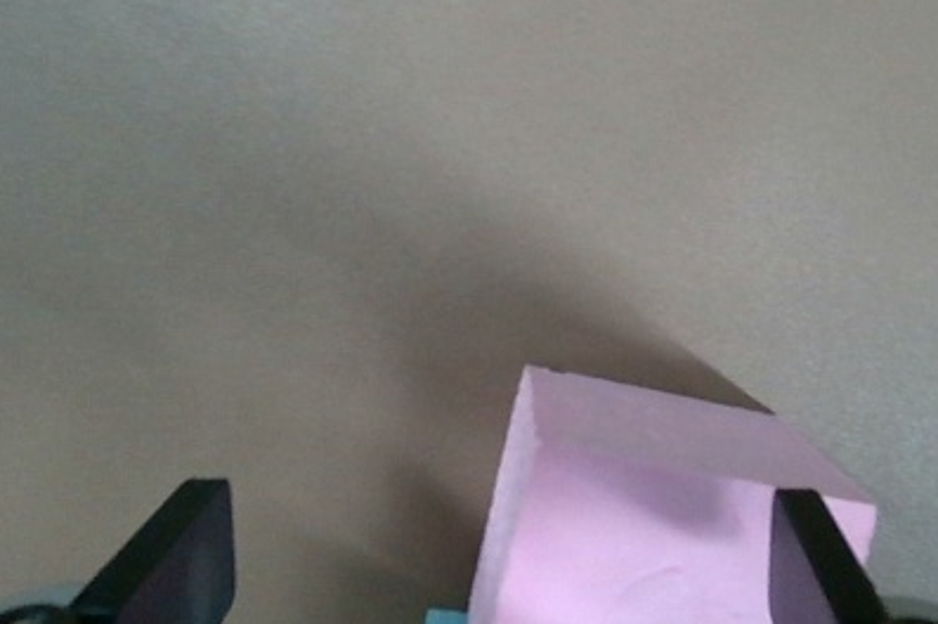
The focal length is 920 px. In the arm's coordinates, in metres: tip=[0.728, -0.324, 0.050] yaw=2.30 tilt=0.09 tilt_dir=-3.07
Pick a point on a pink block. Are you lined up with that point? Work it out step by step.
Pink block: pixel (617, 603)
Going straight down, the gripper lands at: (502, 536)
Error right in the image: about 0.019 m
Error up in the image: about -0.010 m
Image right, in the arm's axes = (cos(yaw), sin(yaw)) = (cos(2.30), sin(2.30)) = (-0.666, 0.746)
Image up, in the arm's axes = (-sin(yaw), cos(yaw)) = (-0.746, -0.666)
Move = error right * image right + error up * image up = 0.019 * (-0.666, 0.746) + (-0.010) * (-0.746, -0.666) = (-0.005, 0.021) m
Target = tip + move = (0.728, -0.324) + (-0.005, 0.021) = (0.723, -0.303) m
Length of the move = sqrt((-0.005)^2 + 0.021^2) = 0.022 m
Lined up (within 0.02 m)? 0.022 >= 0.02, so no
